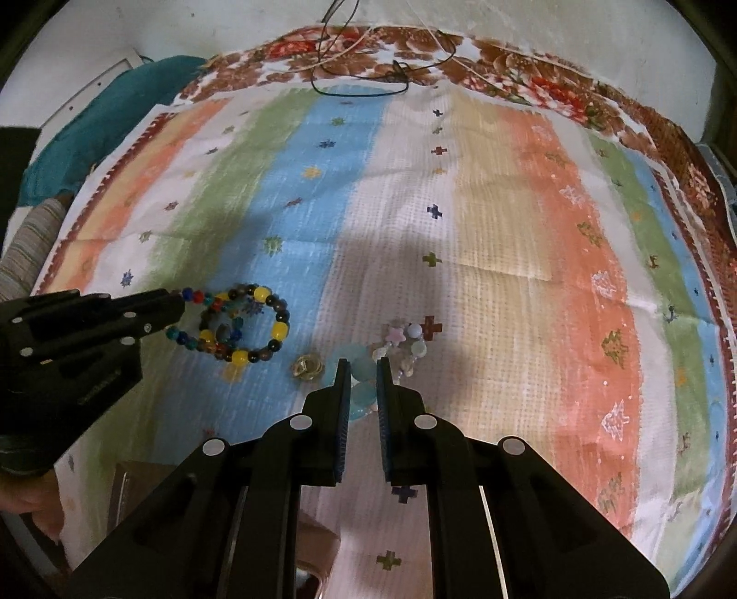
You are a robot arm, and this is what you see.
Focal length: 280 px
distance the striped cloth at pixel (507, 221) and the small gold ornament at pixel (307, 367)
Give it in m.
approx. 0.227 m

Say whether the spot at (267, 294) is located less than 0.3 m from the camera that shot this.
yes

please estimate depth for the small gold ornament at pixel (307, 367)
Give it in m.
approx. 0.196 m

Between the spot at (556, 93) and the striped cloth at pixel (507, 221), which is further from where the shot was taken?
the spot at (556, 93)

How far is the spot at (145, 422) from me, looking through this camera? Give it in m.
approx. 0.170 m

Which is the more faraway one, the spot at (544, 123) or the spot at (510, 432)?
the spot at (544, 123)

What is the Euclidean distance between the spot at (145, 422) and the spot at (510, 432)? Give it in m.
approx. 0.290 m

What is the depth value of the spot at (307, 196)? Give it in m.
approx. 0.276 m

